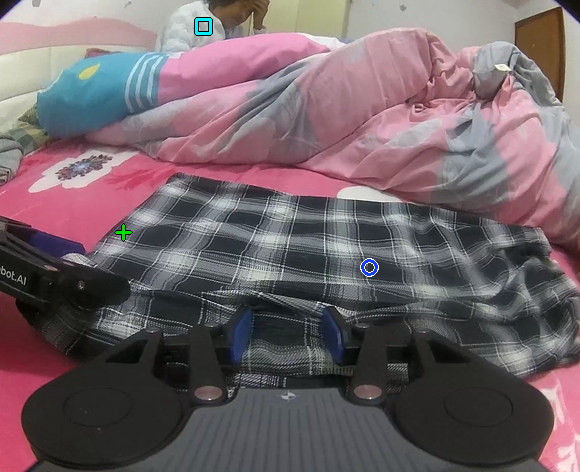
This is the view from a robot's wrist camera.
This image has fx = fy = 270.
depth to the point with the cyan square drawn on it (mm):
739
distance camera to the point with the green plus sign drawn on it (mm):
221
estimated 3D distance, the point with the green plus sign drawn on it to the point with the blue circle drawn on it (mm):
225
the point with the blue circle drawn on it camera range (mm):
220
